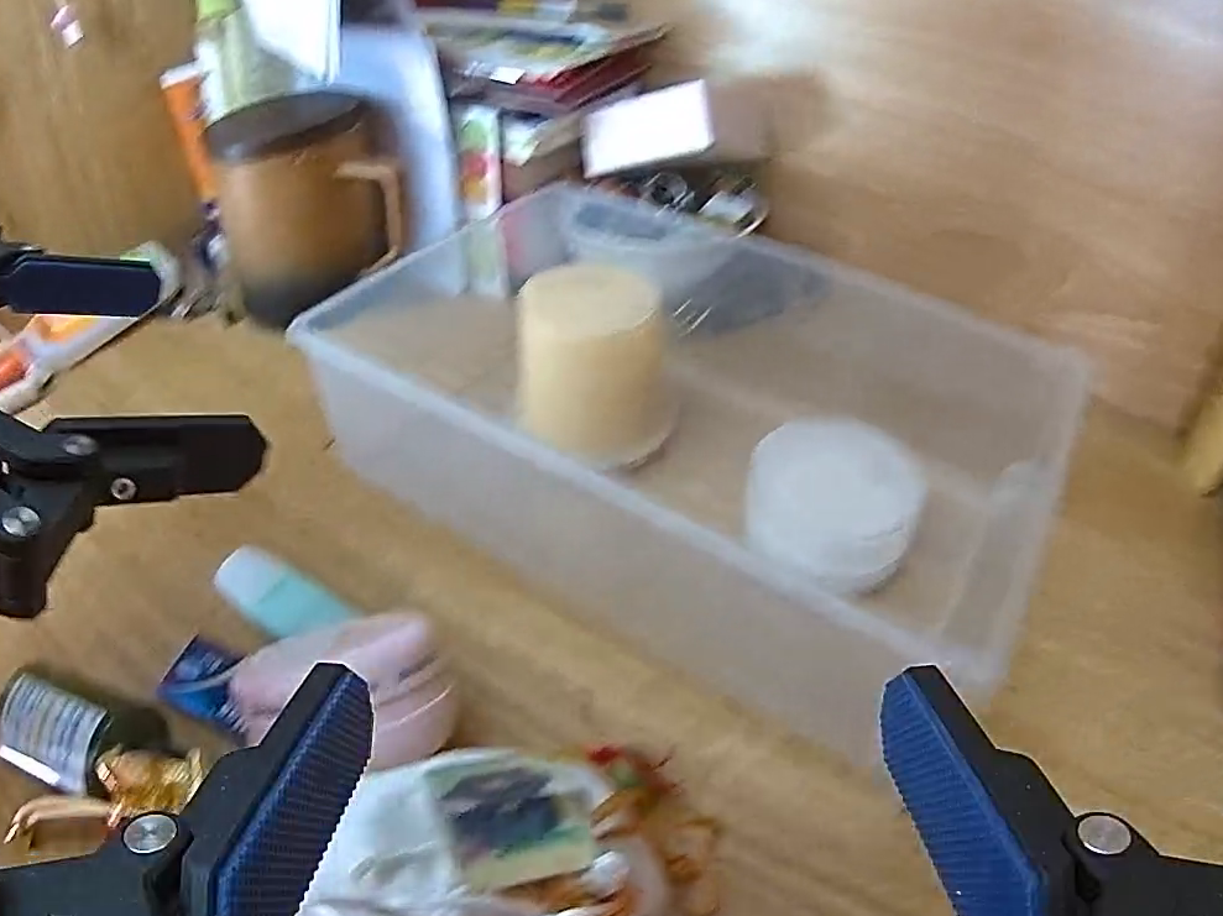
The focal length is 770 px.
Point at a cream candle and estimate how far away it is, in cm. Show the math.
Pixel: (592, 371)
Edge pixels: (517, 367), (669, 367)
Span in pixels = 669 − 517 = 152 px
True span ≈ 5.7 cm
Distance = focal length × true span / span in pixels = 770 × 5.7 / 152 = 28.9 cm
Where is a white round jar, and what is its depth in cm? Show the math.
Pixel: (834, 501)
Edge pixels: (751, 461), (913, 539)
Span in pixels = √((913 − 751)² + (539 − 461)²) = 180 px
True span ≈ 6.3 cm
Distance = focal length × true span / span in pixels = 770 × 6.3 / 180 = 26.9 cm
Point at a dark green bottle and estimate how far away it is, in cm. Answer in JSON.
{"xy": [67, 723], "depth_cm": 17.1}
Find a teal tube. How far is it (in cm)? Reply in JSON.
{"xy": [283, 593], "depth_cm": 24.6}
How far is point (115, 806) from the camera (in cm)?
16.3
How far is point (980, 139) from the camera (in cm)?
32.4
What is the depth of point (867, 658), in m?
0.176
